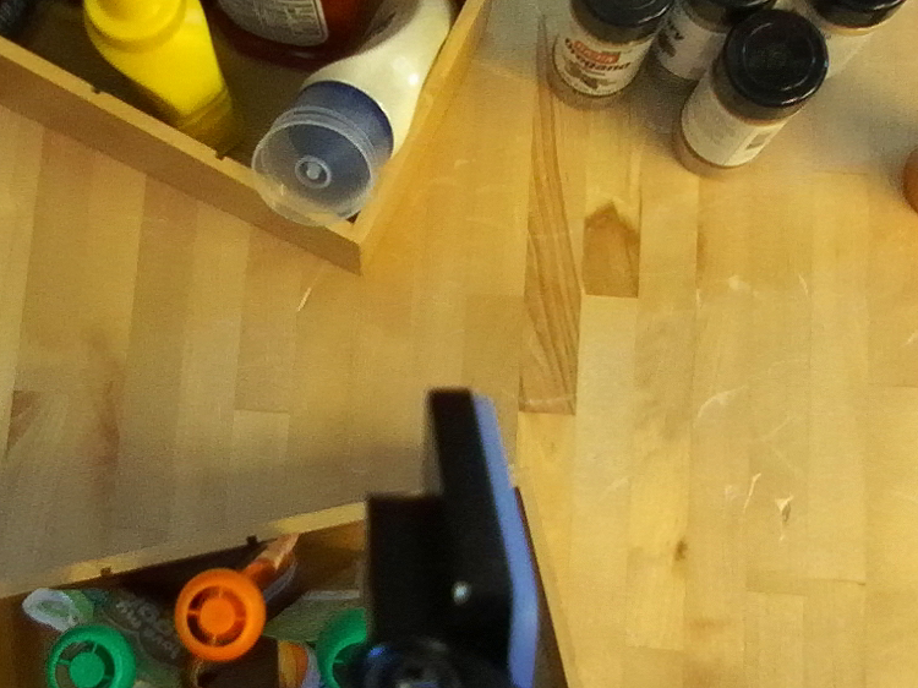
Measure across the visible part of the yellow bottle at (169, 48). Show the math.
True size ≈ 3.9 cm
Edge pixels: (132, 80), (205, 19)
Apparent size = sqrt((205 - 132)^2 + (80 - 19)^2) = 95 px
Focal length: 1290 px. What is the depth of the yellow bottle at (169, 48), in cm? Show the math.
Depth = focal length * true size / apparent size = 1290 * 3.9 / 95 = 53.0 cm
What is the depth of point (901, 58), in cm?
65.3
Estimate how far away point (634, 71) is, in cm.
65.6
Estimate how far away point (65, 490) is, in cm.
64.0
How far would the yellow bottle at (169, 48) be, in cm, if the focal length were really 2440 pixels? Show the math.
Depth = focal length * true size / apparent size = 2440 * 3.9 / 95 = 100.2 cm
